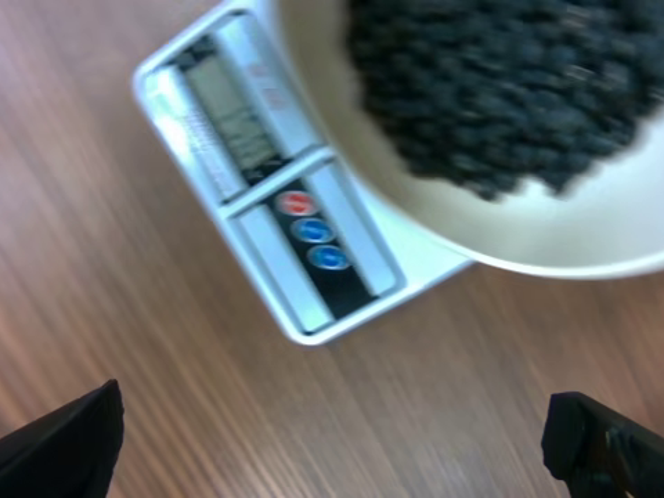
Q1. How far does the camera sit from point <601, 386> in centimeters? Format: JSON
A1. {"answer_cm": 22.9}

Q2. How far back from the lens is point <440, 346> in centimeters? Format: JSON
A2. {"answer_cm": 23.0}

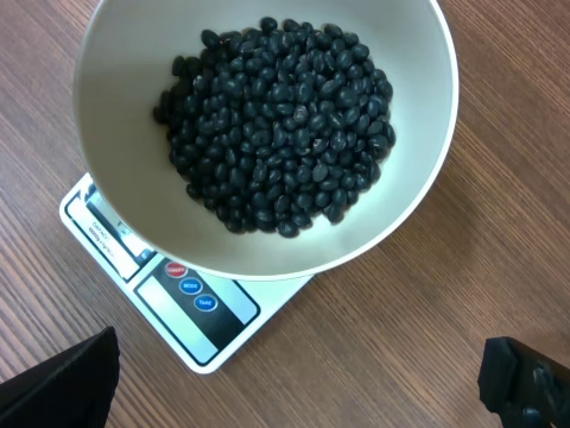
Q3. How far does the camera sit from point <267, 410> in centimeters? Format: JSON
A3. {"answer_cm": 25.3}

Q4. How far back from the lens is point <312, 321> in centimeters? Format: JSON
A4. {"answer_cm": 25.5}

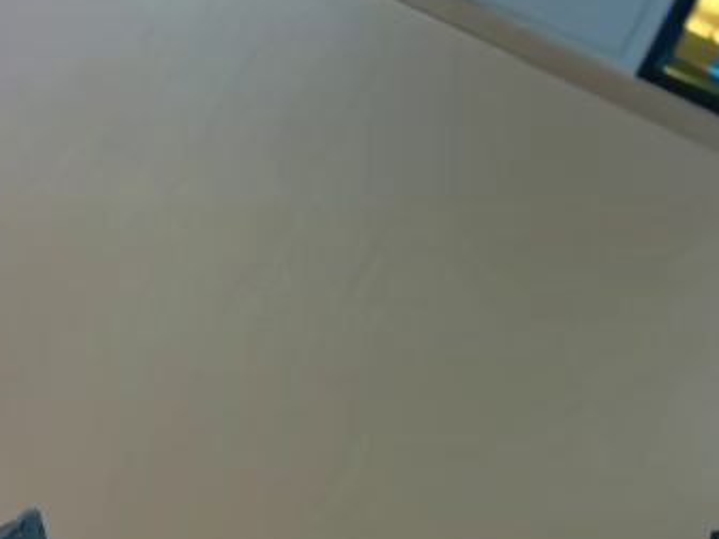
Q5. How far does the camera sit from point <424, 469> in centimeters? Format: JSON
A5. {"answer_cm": 66.5}

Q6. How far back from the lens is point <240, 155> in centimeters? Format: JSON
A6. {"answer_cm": 73.8}

